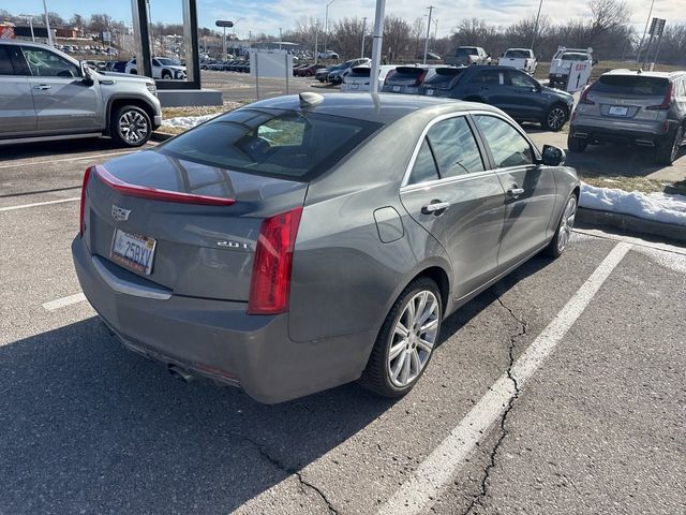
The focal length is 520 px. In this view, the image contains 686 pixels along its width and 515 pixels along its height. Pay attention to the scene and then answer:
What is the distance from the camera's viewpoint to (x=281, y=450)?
260cm

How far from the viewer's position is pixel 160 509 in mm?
2205

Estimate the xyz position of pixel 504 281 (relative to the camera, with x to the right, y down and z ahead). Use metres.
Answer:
(1.47, 0.22, 4.77)

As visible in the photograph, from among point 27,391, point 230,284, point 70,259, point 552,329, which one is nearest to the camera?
point 230,284

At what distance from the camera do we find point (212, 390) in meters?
3.03

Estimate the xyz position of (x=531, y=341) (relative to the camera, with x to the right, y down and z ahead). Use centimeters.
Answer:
(135, 60, 375)

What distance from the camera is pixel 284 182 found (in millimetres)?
2508

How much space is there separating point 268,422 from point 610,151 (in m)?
11.4

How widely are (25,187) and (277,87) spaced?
26.0 m

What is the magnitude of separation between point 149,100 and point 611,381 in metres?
9.58

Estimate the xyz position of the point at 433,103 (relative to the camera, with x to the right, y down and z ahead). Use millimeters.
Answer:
(603, -1024, 3482)

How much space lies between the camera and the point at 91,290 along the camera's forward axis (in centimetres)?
278

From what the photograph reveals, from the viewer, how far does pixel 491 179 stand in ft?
11.9

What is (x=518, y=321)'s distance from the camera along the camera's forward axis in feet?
13.3

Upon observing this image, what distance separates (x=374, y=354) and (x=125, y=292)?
1265mm

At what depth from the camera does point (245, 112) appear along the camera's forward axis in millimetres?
3584

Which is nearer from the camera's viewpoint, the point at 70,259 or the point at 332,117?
the point at 332,117

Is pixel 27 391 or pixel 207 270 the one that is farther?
pixel 27 391

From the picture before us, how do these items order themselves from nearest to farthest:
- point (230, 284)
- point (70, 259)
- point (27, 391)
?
1. point (230, 284)
2. point (27, 391)
3. point (70, 259)

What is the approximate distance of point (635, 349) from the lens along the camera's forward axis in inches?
146

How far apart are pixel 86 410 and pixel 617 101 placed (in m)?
10.5

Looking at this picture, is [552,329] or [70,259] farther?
[70,259]

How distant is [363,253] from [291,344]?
1.80 ft
